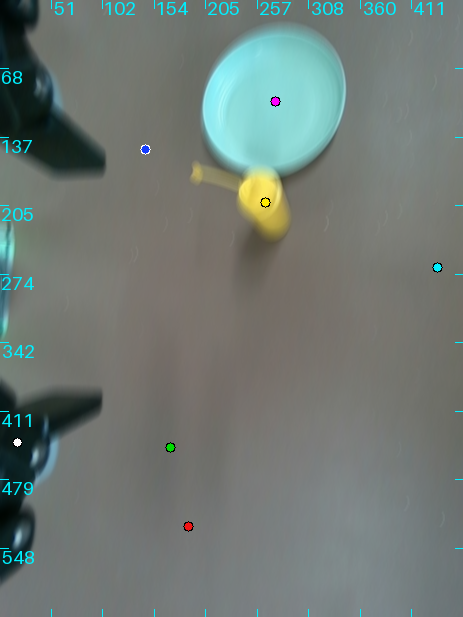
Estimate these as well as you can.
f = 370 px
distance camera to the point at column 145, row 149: 23.1 in
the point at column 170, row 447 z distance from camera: 22.8 in
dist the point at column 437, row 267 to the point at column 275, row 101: 12.6 in
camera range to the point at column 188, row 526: 22.6 in
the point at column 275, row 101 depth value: 20.8 in
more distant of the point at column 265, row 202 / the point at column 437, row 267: The point at column 437, row 267
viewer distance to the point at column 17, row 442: 3.7 in
